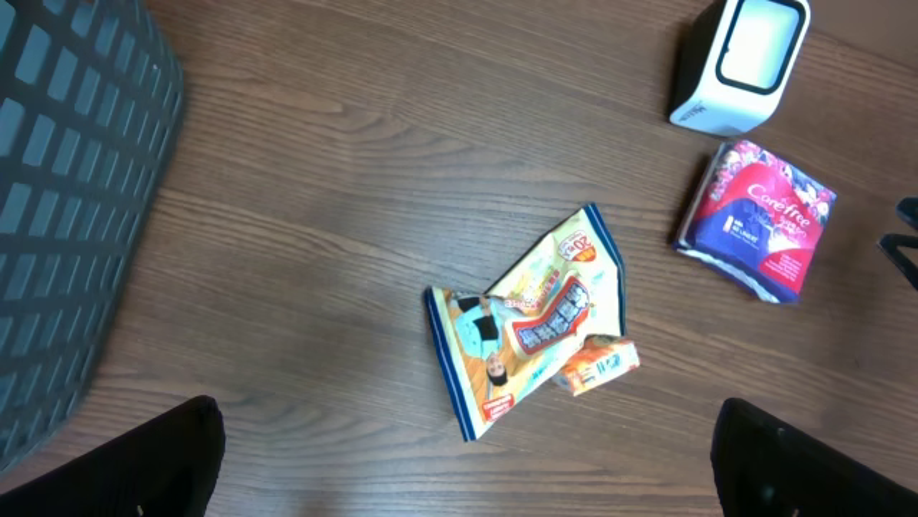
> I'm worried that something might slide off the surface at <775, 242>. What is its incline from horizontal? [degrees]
about 3 degrees
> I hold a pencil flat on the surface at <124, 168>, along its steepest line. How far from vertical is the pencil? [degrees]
about 6 degrees
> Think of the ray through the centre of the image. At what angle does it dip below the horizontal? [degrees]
about 80 degrees
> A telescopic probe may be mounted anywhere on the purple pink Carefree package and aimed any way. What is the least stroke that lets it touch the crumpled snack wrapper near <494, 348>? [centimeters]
about 6.3 centimetres
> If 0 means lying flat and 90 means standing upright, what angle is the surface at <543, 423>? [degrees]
about 0 degrees
